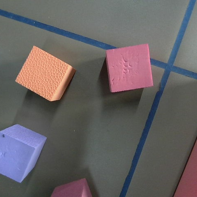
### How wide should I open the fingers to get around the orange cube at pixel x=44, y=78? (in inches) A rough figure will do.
3

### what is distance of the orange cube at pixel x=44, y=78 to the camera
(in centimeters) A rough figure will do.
27

